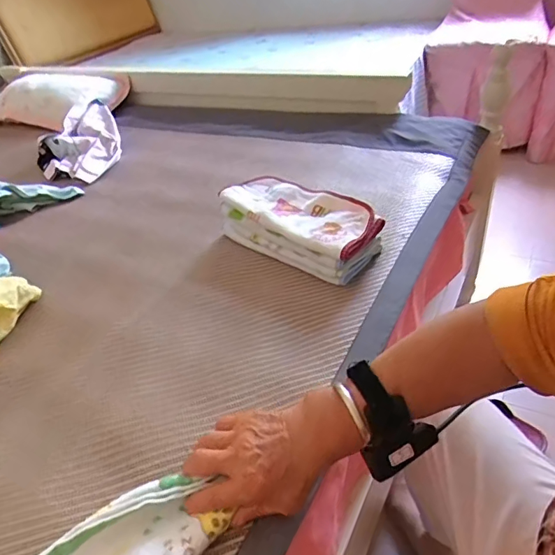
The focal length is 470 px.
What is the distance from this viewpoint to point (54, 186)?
1.01m

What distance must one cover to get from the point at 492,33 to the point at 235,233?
1.66 m

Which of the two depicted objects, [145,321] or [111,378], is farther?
[145,321]

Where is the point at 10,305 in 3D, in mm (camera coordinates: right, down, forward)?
(-381, 39, 677)

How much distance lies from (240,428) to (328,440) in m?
0.08

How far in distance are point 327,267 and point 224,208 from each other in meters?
0.21

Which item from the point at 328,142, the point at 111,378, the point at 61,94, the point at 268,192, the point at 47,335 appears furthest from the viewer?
the point at 61,94

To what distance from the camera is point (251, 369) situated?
0.58m

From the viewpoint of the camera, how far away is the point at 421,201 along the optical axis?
0.84 m

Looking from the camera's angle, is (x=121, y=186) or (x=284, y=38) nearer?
(x=121, y=186)

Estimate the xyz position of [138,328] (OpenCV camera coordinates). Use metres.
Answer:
(-0.190, 0.070, 0.651)

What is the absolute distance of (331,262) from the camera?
0.66 meters

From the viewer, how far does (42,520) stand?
1.524 feet

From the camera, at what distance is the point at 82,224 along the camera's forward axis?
92.0cm

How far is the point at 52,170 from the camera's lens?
1.08 m

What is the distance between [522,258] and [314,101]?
3.200 ft

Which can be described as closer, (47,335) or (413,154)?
(47,335)

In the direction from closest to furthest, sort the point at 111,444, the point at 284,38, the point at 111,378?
the point at 111,444, the point at 111,378, the point at 284,38

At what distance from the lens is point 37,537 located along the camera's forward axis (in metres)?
0.45

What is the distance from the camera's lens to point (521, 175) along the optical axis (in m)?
1.85

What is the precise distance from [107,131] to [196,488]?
0.95 metres

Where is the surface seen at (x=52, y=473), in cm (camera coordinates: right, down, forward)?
(-23.8, 20.7, 50.1)

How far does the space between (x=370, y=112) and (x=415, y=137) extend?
0.669 ft
